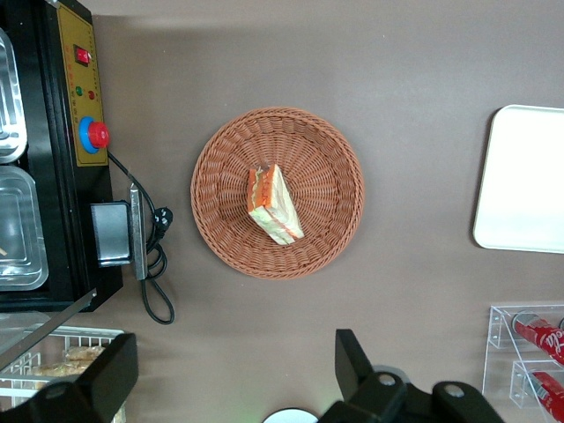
| straight-line distance the sandwich at (276,204) to the round wicker basket at (220,185) | 14.5 cm |
| straight-line distance the spot at (299,292) to the spot at (319,285) | 4.1 cm |
| straight-line distance the spot at (341,161) to the spot at (465,323) | 41.9 cm |
| straight-line distance the spot at (469,17) to the spot at (478,364) | 66.1 cm |
| depth of the sandwich at (276,204) | 51.5 cm |
| the round wicker basket at (220,185) camera depth | 61.2 cm |
| range to the spot at (465,323) | 68.1 cm |
